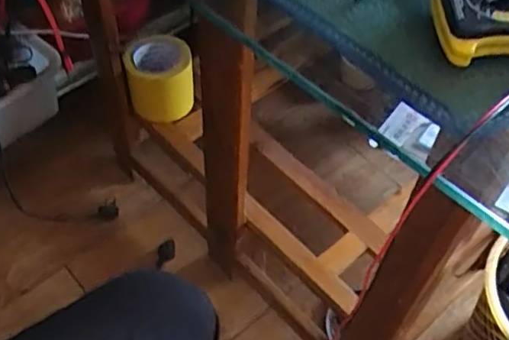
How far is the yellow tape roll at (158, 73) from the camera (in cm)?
98.6
